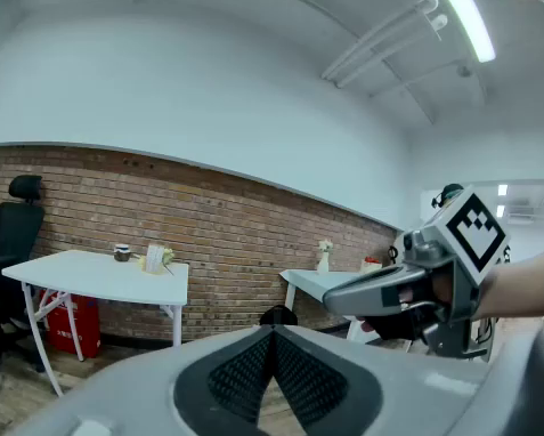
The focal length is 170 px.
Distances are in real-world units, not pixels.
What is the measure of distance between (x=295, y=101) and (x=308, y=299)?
1880 millimetres

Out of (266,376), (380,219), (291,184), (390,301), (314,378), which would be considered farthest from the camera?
(380,219)

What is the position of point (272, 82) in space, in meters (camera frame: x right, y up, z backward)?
(-0.005, 1.206, -1.361)

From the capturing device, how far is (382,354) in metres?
0.057

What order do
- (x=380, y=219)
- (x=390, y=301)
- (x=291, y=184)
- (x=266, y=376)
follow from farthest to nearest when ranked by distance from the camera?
(x=380, y=219) → (x=291, y=184) → (x=390, y=301) → (x=266, y=376)

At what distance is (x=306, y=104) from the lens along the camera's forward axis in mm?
1497

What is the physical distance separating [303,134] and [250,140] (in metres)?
0.511

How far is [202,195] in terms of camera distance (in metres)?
1.215

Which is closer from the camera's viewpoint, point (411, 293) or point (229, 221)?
point (411, 293)

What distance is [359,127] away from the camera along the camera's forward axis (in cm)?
181.1

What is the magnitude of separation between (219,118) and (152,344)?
1768 mm

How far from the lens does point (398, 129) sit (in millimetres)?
2244

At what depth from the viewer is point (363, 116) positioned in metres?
1.857

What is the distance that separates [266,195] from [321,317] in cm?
138.6

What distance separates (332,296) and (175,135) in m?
1.298

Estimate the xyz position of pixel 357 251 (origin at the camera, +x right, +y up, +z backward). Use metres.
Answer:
(1.014, -0.382, -1.880)

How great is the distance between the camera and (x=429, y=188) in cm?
198.6

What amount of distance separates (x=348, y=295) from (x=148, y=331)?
4.944ft

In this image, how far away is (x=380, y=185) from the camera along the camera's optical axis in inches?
75.15

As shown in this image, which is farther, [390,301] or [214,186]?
[214,186]

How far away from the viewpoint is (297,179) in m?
1.401

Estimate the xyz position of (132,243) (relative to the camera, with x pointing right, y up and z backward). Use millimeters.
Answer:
(-952, -149, -991)

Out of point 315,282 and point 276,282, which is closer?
point 315,282
